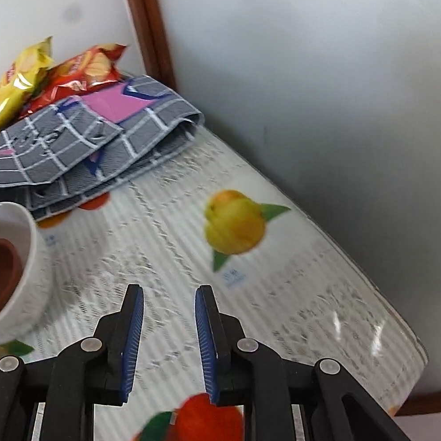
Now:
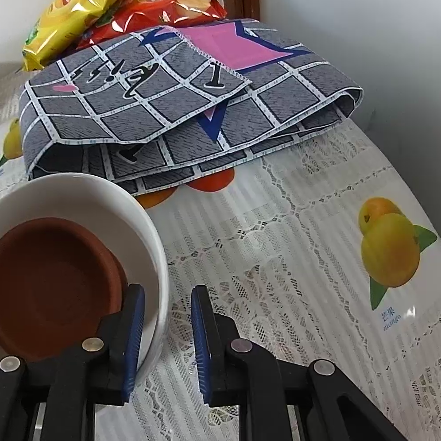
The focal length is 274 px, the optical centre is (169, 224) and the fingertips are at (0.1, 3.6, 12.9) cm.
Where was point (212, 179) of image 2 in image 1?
[95, 200]
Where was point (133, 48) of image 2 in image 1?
[51, 117]
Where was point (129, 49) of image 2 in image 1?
[48, 119]
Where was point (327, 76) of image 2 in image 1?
[172, 111]
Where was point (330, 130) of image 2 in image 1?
[183, 150]
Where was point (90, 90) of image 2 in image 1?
[21, 152]
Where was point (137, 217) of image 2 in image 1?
[30, 227]
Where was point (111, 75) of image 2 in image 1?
[35, 139]
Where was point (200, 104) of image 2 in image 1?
[85, 152]
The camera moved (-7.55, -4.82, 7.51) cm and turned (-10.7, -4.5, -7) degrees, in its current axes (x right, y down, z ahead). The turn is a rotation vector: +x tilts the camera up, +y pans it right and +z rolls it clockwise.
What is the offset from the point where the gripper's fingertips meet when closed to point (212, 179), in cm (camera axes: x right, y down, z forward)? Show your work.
Same point in image 1: (95, 200)
Lens distortion: small
With the camera's turn undone = (95, 200) rotated by (10.7, 4.5, 7) degrees = (122, 140)
Disparity in x = 122 - 212 = -90 px
Pixels from centre = 122 - 169 = -47 px
Depth = (focal length * move right - pixels from centre * move ahead) / disparity = (274 * (-7.55) - (-47) * 7.51) / (-90) = (-2068.7 - (-352.97)) / (-90) = -1715.73 / (-90) = 19.1 cm
Right of the camera = (x - centre x) * depth / focal length = (212 - 169) * 19.1 / 274 = 3.0 cm
Down from the camera = (y - centre y) * depth / focal length = (179 - 224) * 19.1 / 274 = -3.1 cm
From the fingertips = (right, down, depth) - fingertips = (3.0, -3.1, 19.1) - (0.1, 3.6, 12.9) = (2.9, -6.7, 6.2) cm
Would the fingertips close on that exact spot? no
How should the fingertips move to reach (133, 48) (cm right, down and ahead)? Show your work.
Same point in image 1: (51, 117)
Lens distortion: too large to triangulate
Depth ~ 21.1 cm
Right of the camera ~ -3.3 cm
Down from the camera ~ -16.1 cm
From the fingertips = (right, down, depth) - fingertips = (-3.3, -16.1, 21.1) - (0.1, 3.6, 12.9) = (-3.4, -19.7, 8.2) cm
Would the fingertips close on that exact spot? no
